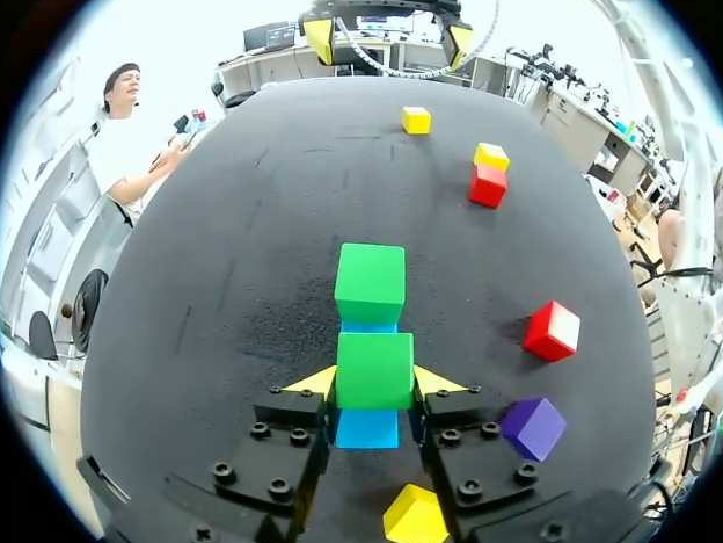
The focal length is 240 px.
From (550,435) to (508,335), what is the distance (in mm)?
82

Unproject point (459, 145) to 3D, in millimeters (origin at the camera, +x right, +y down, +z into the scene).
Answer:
(129, -170, 277)

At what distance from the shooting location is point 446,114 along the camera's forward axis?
1.095 feet

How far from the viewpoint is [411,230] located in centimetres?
20.0

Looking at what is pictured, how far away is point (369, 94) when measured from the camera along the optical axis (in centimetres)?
38.1

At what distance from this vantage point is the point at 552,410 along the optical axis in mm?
93

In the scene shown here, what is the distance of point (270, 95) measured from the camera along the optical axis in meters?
0.42

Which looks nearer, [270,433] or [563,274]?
[270,433]

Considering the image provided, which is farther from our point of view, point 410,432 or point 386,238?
point 386,238

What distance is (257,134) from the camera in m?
0.31

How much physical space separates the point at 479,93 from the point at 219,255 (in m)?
0.64

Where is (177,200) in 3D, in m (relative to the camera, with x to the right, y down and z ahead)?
(-0.240, -0.093, 0.242)

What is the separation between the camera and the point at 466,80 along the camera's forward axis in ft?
5.71

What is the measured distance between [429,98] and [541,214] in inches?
12.94

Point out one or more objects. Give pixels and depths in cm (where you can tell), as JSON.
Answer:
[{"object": "purple cube", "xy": [533, 428], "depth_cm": 9.0}, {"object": "green cube", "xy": [374, 367], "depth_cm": 8.8}, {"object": "yellow cube", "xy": [417, 519]}]

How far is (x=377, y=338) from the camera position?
9.3 cm

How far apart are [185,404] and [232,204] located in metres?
0.19

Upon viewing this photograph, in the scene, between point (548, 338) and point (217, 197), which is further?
point (217, 197)
